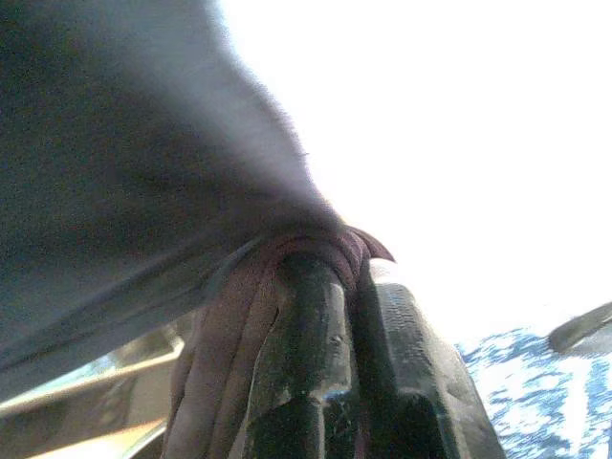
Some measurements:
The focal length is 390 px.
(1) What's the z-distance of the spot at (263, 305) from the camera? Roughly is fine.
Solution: About 9 centimeters
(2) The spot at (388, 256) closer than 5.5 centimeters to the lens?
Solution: No
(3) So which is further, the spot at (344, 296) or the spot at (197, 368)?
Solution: The spot at (197, 368)
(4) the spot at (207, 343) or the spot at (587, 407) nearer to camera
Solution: The spot at (207, 343)
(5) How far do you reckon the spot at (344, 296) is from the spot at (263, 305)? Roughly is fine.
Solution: About 3 centimeters
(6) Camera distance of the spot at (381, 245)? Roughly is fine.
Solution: About 10 centimeters
